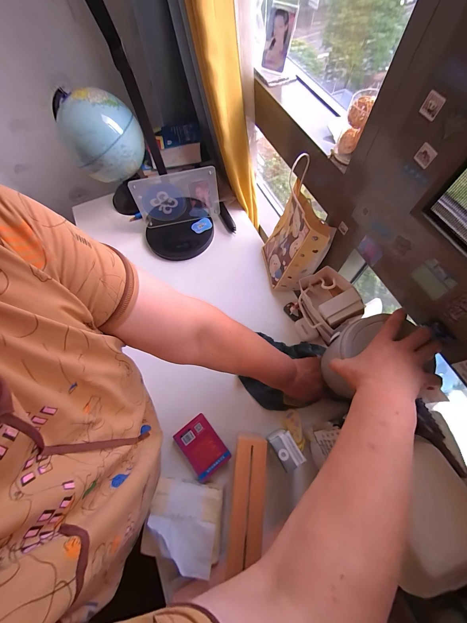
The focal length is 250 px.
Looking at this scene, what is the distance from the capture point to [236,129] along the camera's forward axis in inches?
24.90

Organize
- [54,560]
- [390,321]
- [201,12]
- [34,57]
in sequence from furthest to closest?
[34,57], [201,12], [390,321], [54,560]

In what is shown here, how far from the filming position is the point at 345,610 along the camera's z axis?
160 millimetres

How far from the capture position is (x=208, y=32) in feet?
1.588

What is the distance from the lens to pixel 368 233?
0.421 metres

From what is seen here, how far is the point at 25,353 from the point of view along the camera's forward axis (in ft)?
0.640

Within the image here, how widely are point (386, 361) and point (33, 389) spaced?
379 mm

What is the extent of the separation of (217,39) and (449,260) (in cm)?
59.4

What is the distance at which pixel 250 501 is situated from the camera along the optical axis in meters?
0.318

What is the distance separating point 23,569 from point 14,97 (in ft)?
3.215

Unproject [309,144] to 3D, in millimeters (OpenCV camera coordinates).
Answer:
(146, -323, 484)

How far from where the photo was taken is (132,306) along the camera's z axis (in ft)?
0.922

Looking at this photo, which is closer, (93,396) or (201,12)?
(93,396)

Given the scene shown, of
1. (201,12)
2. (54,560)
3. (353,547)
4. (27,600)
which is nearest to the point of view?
(27,600)

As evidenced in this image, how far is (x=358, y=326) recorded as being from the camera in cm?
41.5

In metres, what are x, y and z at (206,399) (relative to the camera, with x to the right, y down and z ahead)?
(-0.065, 0.211, 0.605)

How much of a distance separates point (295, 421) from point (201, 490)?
227mm

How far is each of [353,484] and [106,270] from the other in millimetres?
304

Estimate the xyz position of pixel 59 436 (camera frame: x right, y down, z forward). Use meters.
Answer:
(-0.156, 0.112, 0.225)

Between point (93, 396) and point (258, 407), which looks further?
point (258, 407)

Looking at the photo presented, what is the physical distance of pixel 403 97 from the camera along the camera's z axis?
0.320 metres

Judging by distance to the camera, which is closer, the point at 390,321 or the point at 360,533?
the point at 360,533

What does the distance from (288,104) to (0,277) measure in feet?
1.997
